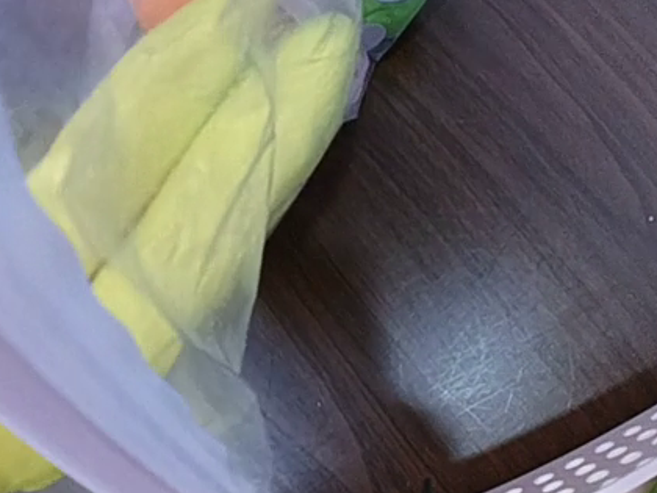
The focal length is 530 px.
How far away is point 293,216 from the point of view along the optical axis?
25.6cm

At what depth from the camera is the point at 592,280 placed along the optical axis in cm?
23.0

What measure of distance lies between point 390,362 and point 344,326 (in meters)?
0.027

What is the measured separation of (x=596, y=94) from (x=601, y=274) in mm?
94

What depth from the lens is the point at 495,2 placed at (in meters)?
0.262

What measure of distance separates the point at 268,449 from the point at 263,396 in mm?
26

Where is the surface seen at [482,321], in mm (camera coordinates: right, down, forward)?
(70, 34, 235)

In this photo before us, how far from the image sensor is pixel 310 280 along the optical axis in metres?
0.249

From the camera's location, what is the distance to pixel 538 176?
243 millimetres

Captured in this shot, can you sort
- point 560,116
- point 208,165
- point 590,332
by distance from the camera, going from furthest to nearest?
point 560,116
point 590,332
point 208,165

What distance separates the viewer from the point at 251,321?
24.9 centimetres

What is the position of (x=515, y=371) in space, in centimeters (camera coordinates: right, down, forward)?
(8.6, 5.7, 22.9)

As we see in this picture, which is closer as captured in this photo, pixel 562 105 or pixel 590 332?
pixel 590 332

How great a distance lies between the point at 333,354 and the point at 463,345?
0.196ft

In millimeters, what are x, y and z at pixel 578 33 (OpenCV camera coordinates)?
(137, -116, 252)

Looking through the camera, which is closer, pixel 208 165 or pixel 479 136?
pixel 208 165

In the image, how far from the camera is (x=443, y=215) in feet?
0.808

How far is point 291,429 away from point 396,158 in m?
0.138

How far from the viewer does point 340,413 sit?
0.236 meters

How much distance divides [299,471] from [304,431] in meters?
0.020

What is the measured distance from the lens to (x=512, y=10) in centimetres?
26.0

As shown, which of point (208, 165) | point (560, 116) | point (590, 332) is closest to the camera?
point (208, 165)
